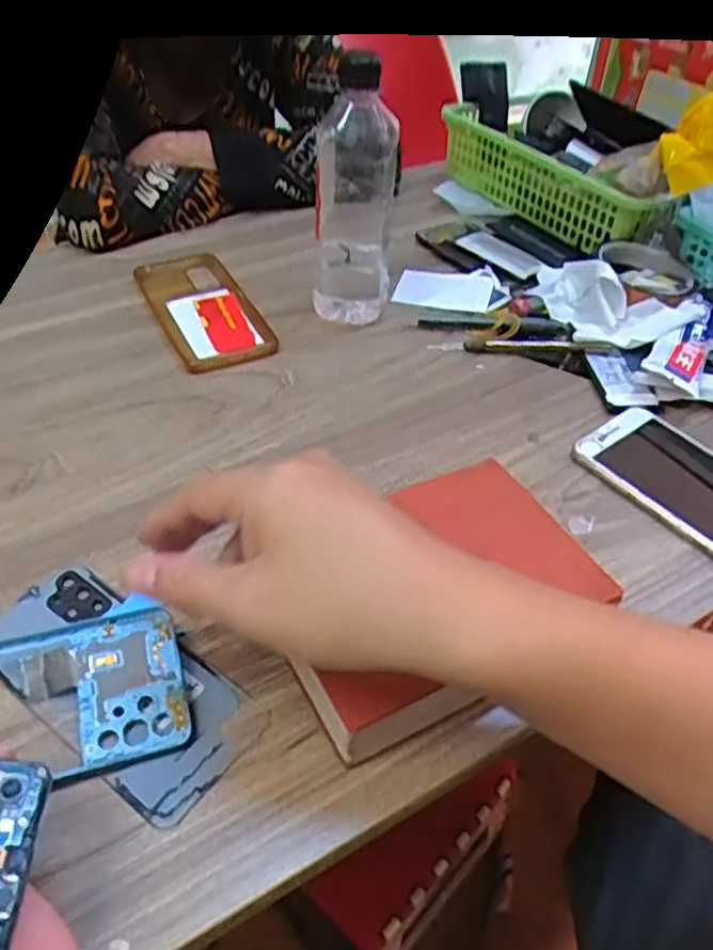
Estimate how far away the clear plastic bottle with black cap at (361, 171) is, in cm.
57.9
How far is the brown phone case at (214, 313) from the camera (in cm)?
62.3
